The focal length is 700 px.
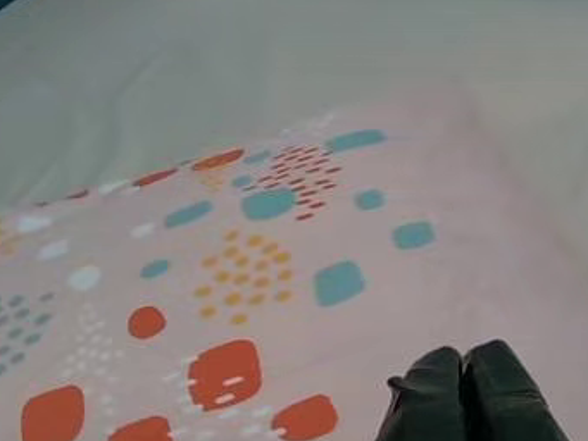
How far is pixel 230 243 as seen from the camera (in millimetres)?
390

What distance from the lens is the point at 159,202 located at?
0.444 m

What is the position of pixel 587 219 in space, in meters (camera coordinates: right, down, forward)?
(0.244, -0.002, 0.562)

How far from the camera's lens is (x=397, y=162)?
16.55 inches

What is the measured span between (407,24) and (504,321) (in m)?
0.593

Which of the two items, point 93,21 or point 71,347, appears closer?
point 71,347

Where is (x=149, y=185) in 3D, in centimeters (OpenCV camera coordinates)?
(-9.2, -2.2, 47.7)

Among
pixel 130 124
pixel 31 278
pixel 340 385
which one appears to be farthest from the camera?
pixel 130 124

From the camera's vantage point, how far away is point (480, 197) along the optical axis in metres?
0.397

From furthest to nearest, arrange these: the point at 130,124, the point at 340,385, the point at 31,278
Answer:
the point at 130,124, the point at 31,278, the point at 340,385

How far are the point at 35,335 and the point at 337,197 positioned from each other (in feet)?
0.568

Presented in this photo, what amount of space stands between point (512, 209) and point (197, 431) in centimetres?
21.1

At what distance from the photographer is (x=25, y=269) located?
0.418 m

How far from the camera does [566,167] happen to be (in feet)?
2.015

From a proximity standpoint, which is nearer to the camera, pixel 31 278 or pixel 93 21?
pixel 31 278

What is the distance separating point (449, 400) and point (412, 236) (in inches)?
11.85

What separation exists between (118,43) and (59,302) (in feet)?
2.117

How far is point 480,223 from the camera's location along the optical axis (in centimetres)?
38.2

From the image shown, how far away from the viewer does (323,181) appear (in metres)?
0.414

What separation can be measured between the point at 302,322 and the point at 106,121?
22.38 inches

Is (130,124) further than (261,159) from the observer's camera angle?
Yes

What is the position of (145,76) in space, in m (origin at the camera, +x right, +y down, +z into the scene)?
(-0.173, -0.171, 0.894)

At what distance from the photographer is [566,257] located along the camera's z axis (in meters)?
0.379
